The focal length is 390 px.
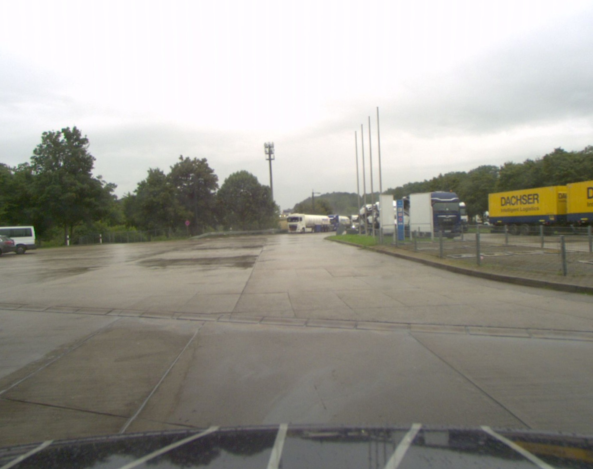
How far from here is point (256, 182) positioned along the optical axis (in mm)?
65258

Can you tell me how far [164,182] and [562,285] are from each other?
186ft

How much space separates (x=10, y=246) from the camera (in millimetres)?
25047

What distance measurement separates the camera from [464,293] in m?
8.92

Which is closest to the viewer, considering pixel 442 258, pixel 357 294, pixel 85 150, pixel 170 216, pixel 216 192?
pixel 357 294

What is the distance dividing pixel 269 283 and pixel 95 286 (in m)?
5.10

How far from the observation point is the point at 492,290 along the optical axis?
9232 millimetres

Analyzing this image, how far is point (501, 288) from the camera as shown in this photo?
31.3ft

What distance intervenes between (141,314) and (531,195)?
34.7 metres

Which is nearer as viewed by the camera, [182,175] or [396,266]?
[396,266]

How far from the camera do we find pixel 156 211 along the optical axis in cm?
5444

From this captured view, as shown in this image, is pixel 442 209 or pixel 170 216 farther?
pixel 170 216

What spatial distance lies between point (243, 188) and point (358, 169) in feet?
102

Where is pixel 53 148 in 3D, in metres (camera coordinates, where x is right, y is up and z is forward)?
(-26.63, 9.32, 41.83)

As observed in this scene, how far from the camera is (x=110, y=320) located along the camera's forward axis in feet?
23.3

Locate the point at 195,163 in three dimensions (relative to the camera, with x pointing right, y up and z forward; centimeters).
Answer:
(-1618, 1125, 6123)

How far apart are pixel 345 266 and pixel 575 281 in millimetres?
7278

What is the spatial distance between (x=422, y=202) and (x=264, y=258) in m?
11.0

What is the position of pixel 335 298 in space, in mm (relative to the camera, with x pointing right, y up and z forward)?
(813, -1390, 8563)

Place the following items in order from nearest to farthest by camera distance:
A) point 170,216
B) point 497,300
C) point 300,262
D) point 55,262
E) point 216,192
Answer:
point 497,300 < point 300,262 < point 55,262 < point 170,216 < point 216,192

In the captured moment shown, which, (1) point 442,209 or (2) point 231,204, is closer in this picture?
(1) point 442,209

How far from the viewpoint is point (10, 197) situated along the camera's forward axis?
130ft

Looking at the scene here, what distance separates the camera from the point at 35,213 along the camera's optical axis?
39.8 metres
